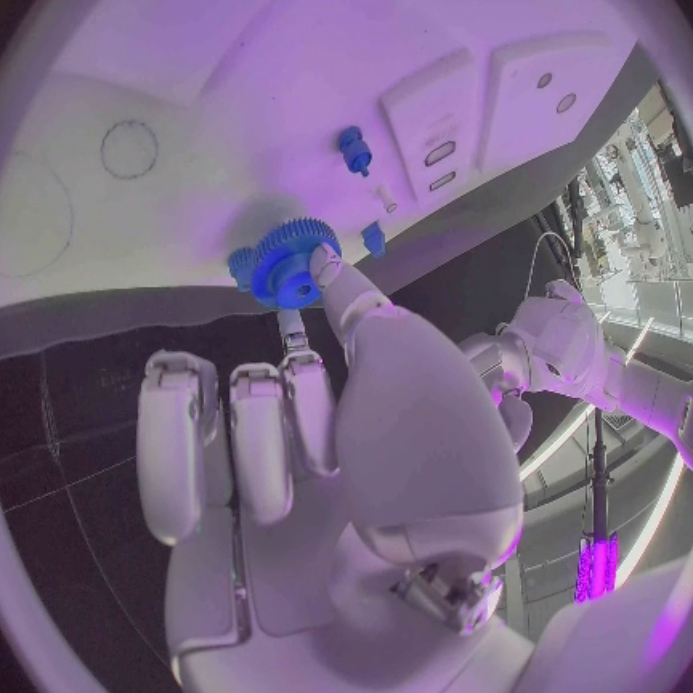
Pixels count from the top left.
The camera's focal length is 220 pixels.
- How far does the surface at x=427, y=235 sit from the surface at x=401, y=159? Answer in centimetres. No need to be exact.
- 19 cm
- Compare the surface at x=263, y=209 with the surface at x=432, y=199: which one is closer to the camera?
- the surface at x=263, y=209
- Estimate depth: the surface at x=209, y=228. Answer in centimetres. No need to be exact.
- 11 cm
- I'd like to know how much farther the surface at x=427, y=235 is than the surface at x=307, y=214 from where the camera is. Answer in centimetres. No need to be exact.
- 15 cm
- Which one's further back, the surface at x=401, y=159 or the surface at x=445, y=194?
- the surface at x=445, y=194
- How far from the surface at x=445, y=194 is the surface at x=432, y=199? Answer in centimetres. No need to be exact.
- 2 cm
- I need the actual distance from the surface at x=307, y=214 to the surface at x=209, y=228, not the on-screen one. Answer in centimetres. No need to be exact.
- 7 cm
